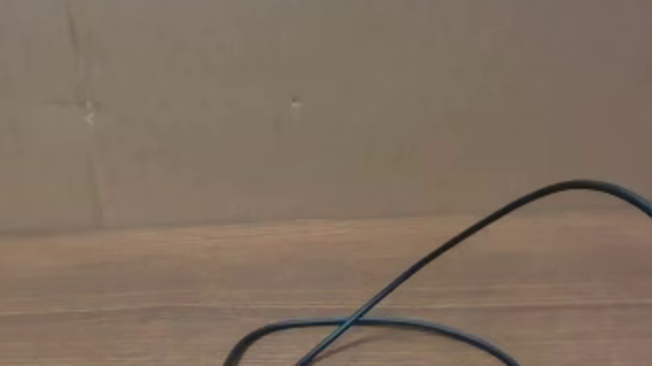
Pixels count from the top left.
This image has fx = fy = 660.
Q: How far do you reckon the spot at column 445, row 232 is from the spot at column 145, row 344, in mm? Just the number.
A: 292
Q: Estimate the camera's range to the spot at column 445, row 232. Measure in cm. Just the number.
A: 60.3
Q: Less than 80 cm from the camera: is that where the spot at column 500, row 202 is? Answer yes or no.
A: yes
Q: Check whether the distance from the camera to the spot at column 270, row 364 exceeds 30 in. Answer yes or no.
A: no
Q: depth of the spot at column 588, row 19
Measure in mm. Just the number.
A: 597
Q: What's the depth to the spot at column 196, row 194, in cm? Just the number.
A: 62.3
